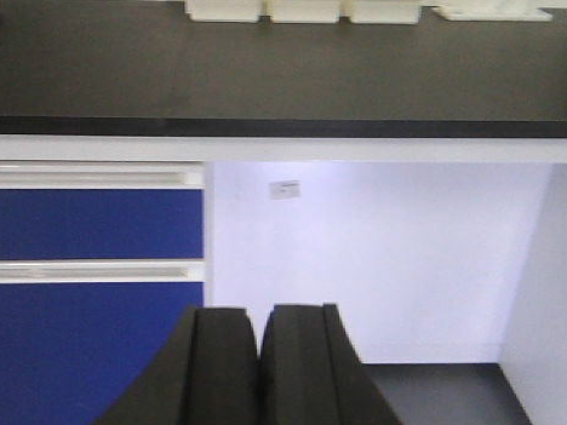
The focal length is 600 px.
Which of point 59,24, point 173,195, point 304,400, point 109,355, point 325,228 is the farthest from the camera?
point 325,228

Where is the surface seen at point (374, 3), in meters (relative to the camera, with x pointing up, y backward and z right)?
(0.399, -1.133, 0.173)

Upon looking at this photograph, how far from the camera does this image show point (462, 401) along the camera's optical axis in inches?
51.55

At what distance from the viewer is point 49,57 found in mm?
863

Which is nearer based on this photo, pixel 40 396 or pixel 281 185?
pixel 40 396

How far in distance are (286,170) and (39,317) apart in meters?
0.516

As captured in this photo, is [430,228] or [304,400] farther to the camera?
[430,228]

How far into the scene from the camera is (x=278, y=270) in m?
1.232

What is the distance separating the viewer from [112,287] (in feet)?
2.618

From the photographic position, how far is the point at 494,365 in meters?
1.419

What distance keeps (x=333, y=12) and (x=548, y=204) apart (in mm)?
559

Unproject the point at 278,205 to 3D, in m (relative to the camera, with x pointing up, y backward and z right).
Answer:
(0.015, -1.160, -0.012)

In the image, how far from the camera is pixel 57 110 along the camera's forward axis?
68.0 centimetres

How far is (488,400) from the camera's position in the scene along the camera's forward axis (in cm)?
131.6

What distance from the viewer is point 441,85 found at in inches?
32.42

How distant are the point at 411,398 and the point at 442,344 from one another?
0.485 feet

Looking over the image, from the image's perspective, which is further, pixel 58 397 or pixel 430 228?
pixel 430 228

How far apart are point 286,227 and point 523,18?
0.642 meters

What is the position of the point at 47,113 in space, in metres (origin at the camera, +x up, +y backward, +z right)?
(0.114, -0.672, -0.270)

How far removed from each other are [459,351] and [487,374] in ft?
0.250

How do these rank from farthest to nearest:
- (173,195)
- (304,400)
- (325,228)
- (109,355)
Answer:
(325,228), (109,355), (173,195), (304,400)

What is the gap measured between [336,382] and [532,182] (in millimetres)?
1198

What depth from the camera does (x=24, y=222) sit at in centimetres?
74.3
